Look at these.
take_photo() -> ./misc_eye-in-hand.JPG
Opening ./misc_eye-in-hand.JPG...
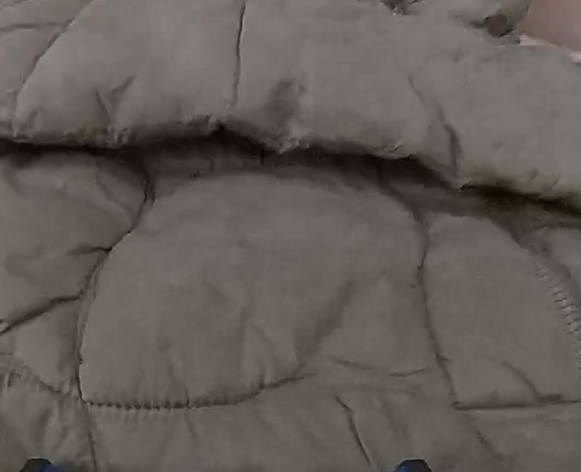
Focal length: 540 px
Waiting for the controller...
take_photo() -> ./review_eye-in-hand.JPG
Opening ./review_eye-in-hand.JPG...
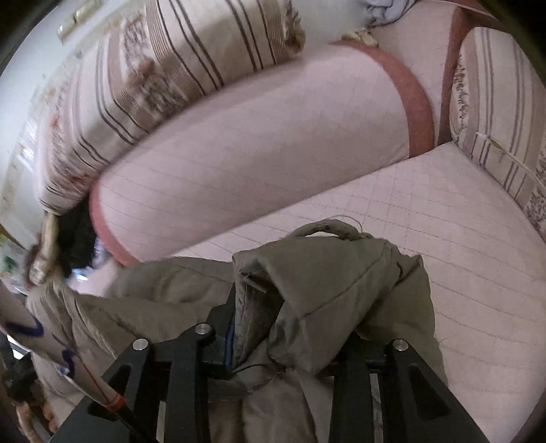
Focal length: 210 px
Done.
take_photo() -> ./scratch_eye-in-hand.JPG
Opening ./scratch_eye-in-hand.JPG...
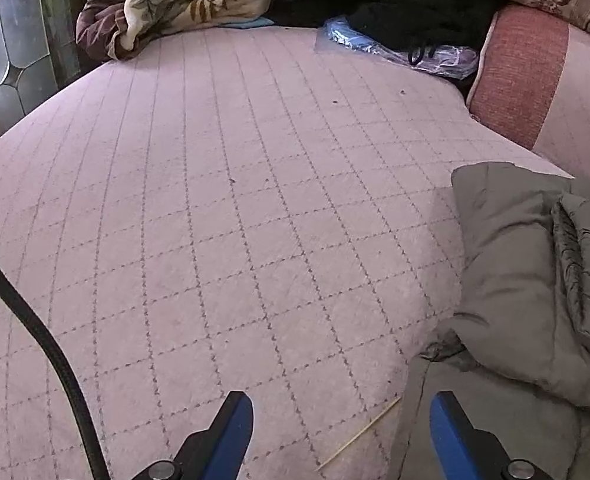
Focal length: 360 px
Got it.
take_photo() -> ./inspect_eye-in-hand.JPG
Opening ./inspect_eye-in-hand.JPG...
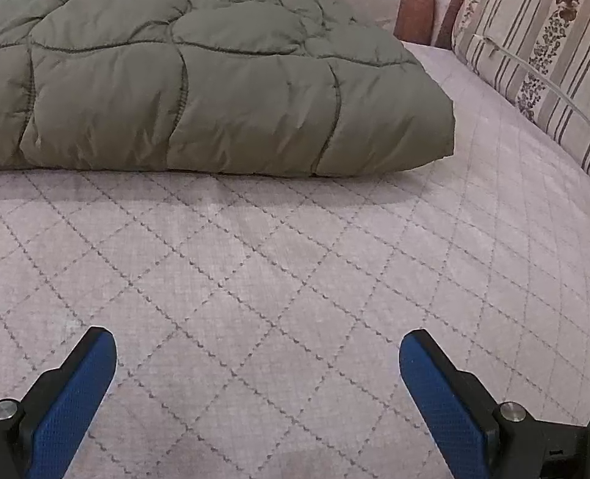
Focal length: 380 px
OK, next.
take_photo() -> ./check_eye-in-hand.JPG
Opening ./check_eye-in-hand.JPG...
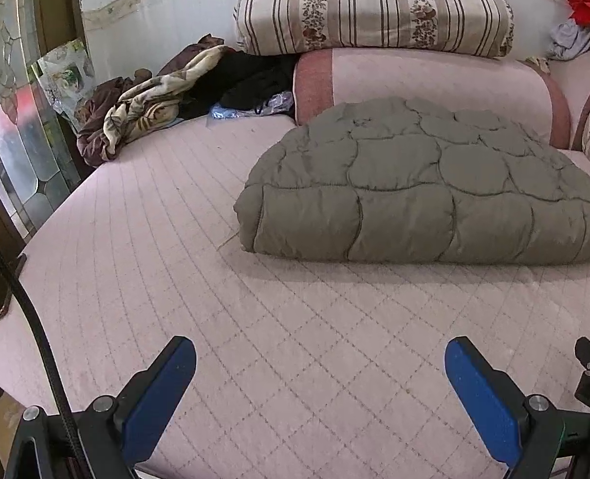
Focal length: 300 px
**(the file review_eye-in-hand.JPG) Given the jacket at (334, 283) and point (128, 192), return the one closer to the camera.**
The jacket at (334, 283)

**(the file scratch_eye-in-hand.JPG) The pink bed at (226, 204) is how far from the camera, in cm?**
26.3 cm

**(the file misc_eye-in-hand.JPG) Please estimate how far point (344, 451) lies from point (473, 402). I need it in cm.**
3.9 cm

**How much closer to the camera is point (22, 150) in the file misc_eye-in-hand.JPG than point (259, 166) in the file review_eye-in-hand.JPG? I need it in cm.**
16.2 cm

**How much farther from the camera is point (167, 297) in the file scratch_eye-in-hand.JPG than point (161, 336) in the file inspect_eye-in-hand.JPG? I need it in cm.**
3.4 cm

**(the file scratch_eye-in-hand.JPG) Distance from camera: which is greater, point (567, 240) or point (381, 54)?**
Point (381, 54)

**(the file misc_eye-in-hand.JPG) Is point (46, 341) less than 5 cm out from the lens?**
No

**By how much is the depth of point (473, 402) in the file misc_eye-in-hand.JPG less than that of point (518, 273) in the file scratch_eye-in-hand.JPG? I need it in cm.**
4.6 cm

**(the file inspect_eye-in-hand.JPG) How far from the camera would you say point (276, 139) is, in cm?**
23.3 cm

